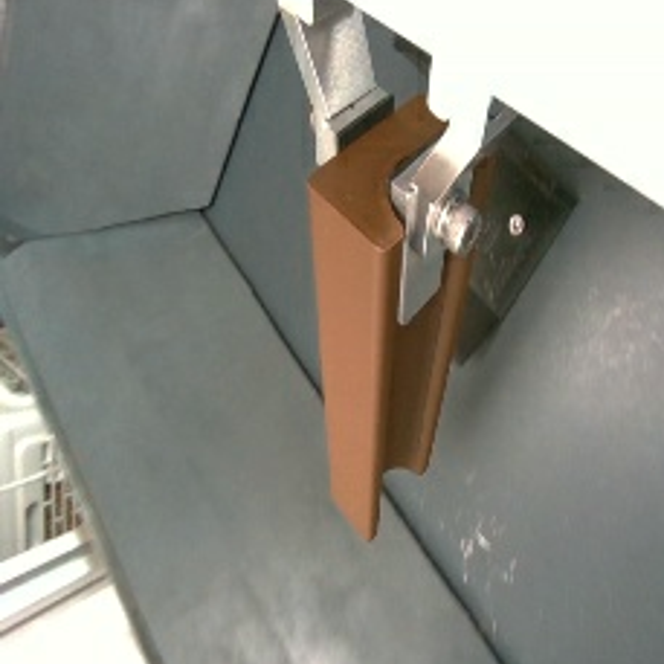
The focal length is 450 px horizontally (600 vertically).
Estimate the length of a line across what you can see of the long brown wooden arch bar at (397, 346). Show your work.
True size ≈ 13.1 cm
Edge pixels: (383, 122), (406, 469)
Apparent size = √((406 - 383)² + (469 - 122)²) = 348 px
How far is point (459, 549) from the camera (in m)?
0.360
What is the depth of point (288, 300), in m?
0.438
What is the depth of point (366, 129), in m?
0.128
